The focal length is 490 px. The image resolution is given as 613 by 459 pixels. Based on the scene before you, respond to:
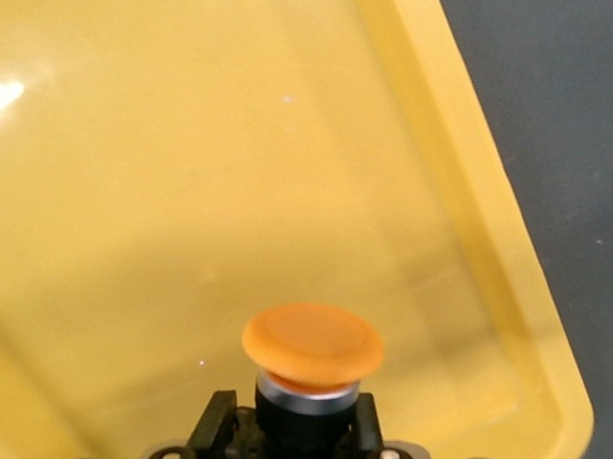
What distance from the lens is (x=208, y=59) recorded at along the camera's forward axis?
202mm

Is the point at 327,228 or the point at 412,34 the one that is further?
the point at 327,228

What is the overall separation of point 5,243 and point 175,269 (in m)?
0.076

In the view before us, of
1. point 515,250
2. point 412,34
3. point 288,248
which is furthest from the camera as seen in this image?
point 288,248

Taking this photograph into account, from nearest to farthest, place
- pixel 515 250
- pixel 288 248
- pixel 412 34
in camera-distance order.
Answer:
1. pixel 412 34
2. pixel 515 250
3. pixel 288 248

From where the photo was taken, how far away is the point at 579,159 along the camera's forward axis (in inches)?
8.55

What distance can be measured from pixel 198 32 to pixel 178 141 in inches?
1.75

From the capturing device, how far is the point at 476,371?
0.796 feet

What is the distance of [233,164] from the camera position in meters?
0.213

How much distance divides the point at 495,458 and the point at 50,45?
0.274m

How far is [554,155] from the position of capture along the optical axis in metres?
0.216

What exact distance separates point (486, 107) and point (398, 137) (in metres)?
0.040

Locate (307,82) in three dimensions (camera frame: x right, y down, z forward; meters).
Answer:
(0.001, -0.061, 0.205)

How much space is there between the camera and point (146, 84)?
204 millimetres

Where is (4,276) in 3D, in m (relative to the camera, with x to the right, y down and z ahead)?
(-0.139, 0.021, 0.223)

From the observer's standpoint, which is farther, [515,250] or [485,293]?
[485,293]

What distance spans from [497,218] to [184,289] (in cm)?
14.2

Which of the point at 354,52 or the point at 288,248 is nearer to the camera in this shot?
the point at 354,52

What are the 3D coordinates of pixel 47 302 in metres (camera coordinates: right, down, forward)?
(-0.121, 0.034, 0.227)

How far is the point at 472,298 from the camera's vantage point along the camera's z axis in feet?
0.762

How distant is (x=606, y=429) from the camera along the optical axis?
0.255 m

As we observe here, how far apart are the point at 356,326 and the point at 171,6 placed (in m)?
0.144

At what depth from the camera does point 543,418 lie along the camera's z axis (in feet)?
0.762
